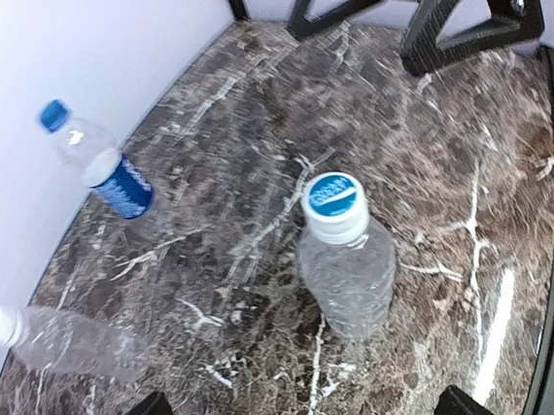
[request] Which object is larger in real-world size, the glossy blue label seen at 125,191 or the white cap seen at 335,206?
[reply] glossy blue label
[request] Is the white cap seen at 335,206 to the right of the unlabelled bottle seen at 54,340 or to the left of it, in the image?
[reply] right
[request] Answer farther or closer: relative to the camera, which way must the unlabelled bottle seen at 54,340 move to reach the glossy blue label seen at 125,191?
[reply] farther
